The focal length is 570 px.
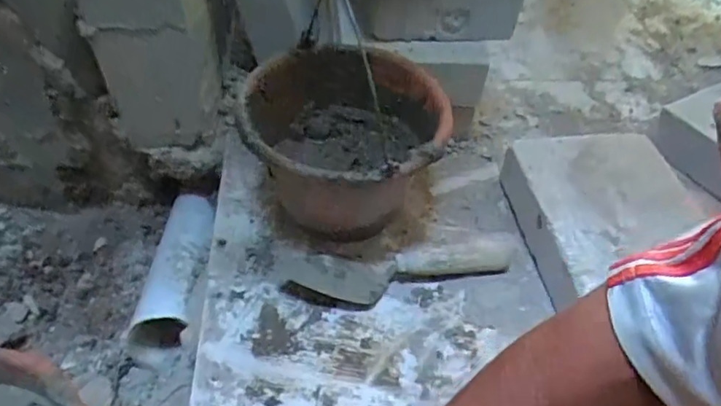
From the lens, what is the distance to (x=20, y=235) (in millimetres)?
880

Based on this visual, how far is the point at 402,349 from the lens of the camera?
626 millimetres

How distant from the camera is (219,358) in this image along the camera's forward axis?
0.605 meters

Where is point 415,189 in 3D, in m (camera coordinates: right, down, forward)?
(0.076, -0.019, 0.789)

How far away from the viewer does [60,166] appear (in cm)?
85.4

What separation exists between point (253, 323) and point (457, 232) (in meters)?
0.286

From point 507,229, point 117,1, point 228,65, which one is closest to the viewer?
point 117,1

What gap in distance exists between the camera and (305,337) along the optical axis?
62.7cm

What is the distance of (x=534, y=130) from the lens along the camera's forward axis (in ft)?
2.930

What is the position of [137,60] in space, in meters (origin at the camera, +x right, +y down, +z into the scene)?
(-0.289, -0.184, 0.737)

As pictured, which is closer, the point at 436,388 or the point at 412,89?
the point at 436,388

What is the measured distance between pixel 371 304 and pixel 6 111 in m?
0.563

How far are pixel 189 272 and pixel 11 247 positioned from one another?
318mm

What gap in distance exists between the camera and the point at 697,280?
11.01 inches

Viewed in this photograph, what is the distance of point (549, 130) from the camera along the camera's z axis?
2.967 ft

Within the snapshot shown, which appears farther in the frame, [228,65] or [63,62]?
[228,65]

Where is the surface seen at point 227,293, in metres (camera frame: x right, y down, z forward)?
(-0.154, 0.104, 0.657)

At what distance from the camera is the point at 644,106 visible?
968 mm

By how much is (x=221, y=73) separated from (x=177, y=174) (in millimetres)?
169

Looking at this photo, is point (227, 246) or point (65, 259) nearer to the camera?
point (227, 246)

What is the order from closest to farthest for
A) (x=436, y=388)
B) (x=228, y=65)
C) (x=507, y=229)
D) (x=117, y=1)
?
(x=436, y=388), (x=117, y=1), (x=507, y=229), (x=228, y=65)

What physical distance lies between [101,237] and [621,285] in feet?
2.690

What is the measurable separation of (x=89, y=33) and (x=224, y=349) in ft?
1.400
